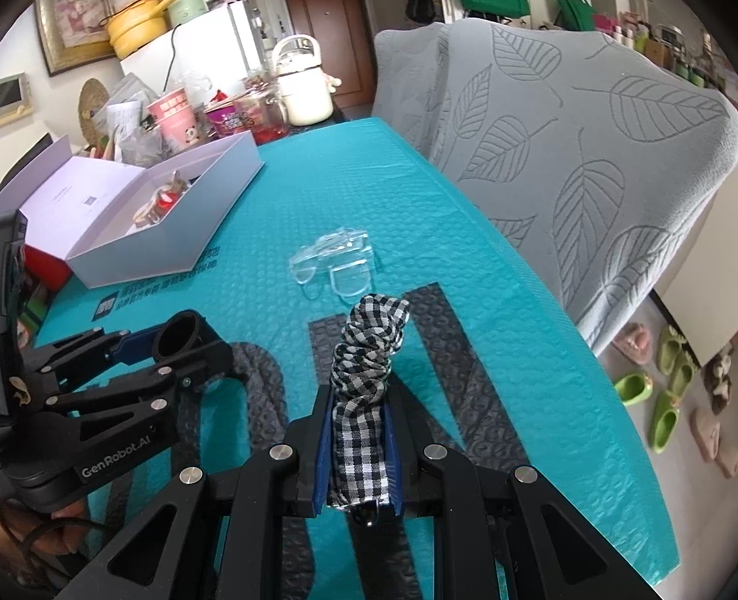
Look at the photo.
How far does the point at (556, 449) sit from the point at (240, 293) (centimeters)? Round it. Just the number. 22
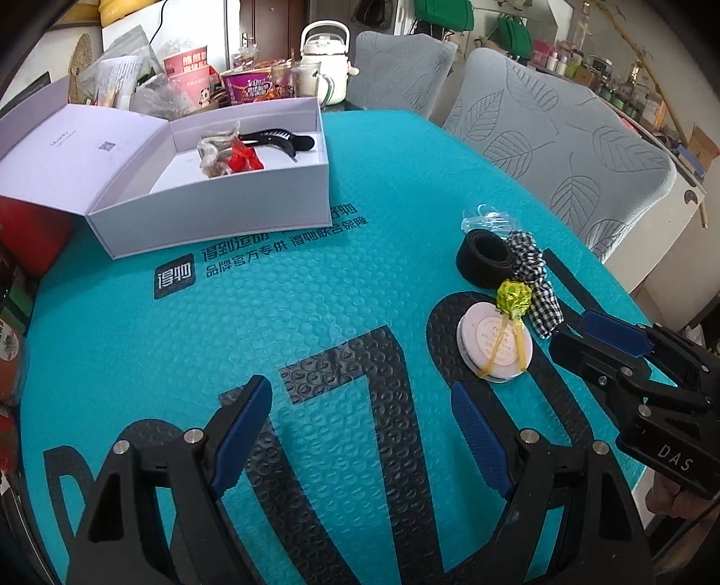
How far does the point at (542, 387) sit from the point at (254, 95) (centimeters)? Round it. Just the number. 58
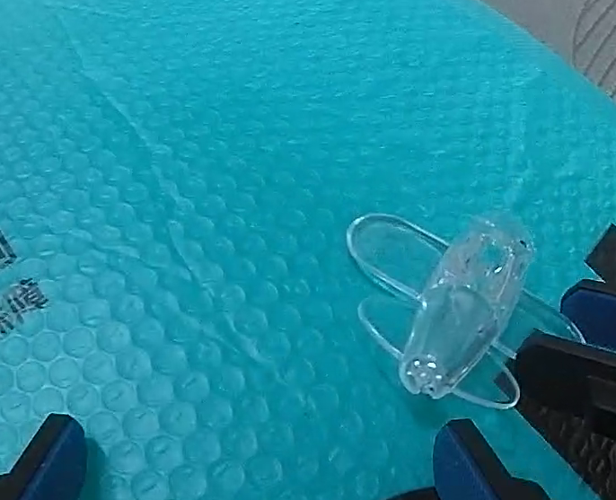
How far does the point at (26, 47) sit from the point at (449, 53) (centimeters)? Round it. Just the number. 17
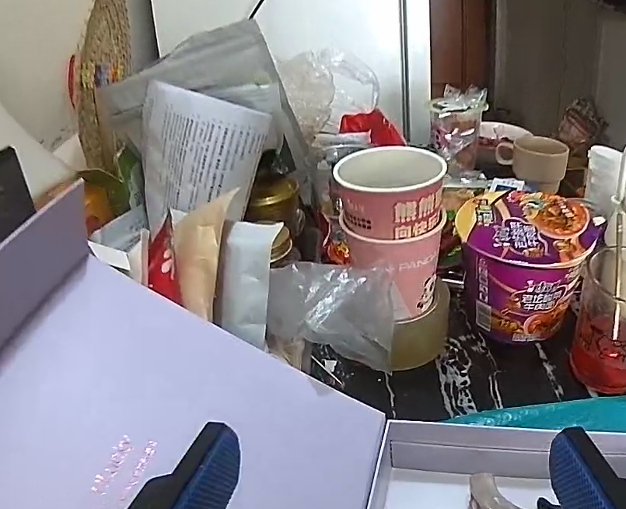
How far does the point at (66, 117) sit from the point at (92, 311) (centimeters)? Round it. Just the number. 48
